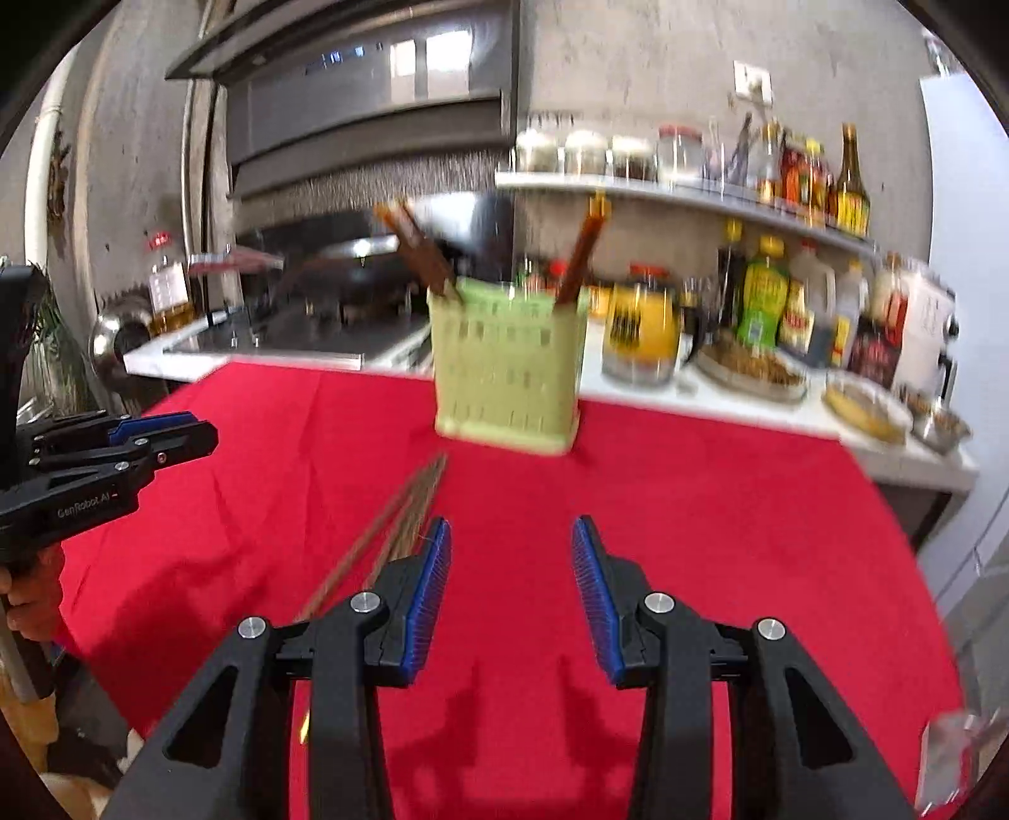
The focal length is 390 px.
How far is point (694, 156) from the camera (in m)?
0.52
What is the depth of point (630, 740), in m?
0.14
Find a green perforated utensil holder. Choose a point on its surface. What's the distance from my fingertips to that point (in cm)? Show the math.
Where the fingertips would meet: at (512, 538), depth ≈ 12.9 cm
Green perforated utensil holder: at (506, 357), depth ≈ 32.9 cm
Ahead = object depth - fingertip depth = 32.9 - 12.9 = 20.0 cm
Right of the fingertips ≈ -0.4 cm
Down from the fingertips ≈ -10.0 cm
Total distance = sqrt(ahead^2 + right^2 + down^2) = sqrt(20.0^2 + (-0.4)^2 + (-10.0)^2) = 22.4 cm
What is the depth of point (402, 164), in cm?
74.1
